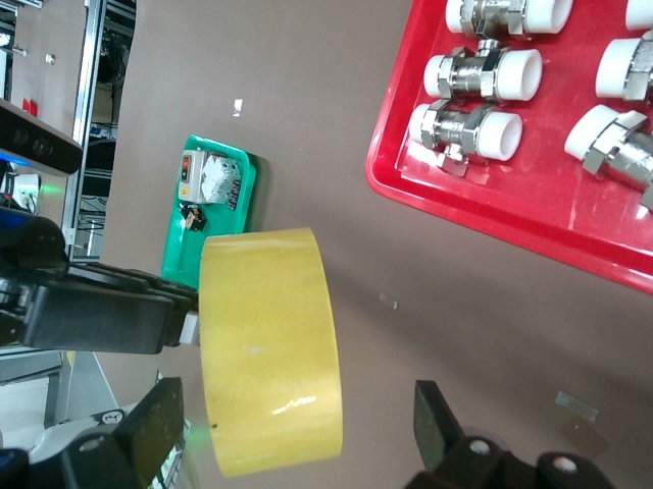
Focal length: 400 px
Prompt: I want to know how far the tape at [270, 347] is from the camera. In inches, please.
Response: 7 inches

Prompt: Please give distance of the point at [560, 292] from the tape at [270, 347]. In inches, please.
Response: 11 inches

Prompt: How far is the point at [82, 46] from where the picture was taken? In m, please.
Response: 1.63 metres

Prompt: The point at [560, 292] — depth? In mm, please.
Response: 344 millimetres

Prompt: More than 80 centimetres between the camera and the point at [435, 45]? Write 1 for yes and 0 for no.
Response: 0

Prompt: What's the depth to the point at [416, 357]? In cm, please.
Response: 44 centimetres

